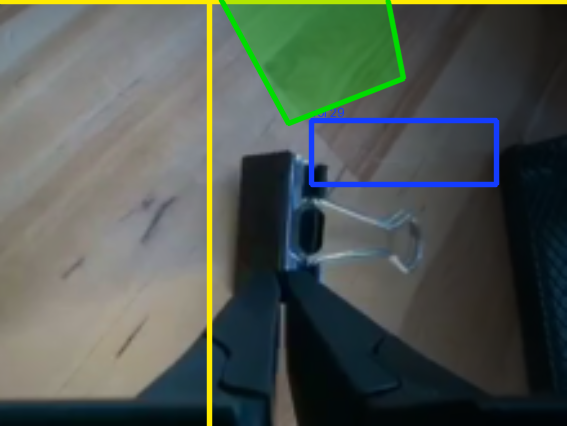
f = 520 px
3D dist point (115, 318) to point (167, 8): 7.4 cm
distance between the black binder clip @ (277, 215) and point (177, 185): 2.4 cm
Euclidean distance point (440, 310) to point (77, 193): 11.0 cm
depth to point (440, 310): 15.8 cm
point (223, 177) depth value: 12.4 cm
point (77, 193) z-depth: 10.4 cm
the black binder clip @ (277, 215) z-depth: 11.7 cm
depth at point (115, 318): 10.4 cm
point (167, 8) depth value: 12.3 cm
